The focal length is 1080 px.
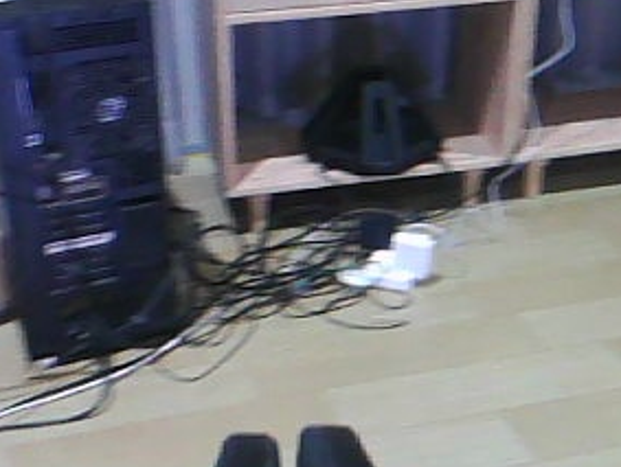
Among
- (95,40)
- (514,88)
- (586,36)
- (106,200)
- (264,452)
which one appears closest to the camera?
(264,452)

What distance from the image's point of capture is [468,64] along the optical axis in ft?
7.545

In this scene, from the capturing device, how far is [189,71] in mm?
2359

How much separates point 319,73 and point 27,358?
0.960 metres

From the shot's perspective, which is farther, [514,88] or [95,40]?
[514,88]

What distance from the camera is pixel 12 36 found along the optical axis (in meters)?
1.483

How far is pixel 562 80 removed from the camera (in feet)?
8.406

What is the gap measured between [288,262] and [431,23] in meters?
0.680

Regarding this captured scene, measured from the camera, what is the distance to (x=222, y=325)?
186.4 cm

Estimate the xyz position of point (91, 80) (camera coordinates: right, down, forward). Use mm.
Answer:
(-316, -221, 1553)

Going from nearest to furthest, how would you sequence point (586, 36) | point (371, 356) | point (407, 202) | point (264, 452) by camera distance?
point (264, 452) → point (371, 356) → point (407, 202) → point (586, 36)

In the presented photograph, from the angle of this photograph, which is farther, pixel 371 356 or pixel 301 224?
pixel 301 224

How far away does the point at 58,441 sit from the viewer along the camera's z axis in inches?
62.42

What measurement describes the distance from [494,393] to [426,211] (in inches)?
25.03

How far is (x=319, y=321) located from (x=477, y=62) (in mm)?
713

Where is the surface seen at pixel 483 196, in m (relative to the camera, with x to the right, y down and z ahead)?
(0.361, -0.077, 2.265)

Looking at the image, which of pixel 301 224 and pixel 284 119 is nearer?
pixel 301 224

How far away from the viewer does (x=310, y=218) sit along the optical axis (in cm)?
220.8

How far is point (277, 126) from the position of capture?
2355 mm

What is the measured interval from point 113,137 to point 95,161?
4.6 cm

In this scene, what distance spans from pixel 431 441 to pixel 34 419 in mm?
596

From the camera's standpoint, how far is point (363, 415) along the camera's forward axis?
1630mm

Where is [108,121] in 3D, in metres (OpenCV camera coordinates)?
(-0.299, -0.165, 1.596)
